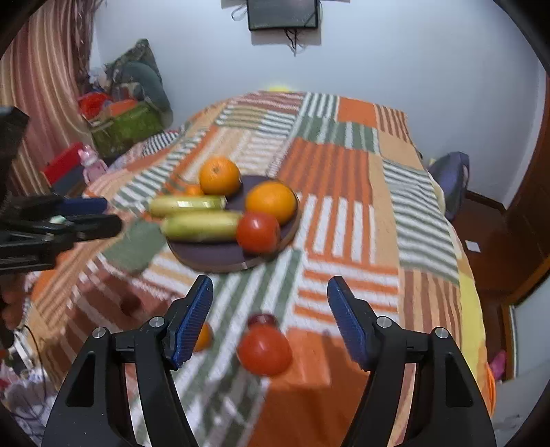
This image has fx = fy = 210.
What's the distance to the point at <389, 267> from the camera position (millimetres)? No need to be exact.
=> 224 mm
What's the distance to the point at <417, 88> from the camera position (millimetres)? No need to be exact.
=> 832 mm
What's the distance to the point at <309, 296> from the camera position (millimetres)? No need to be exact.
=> 212 mm
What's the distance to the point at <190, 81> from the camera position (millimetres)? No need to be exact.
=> 1181 mm
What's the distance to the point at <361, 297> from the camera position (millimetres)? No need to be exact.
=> 206 mm
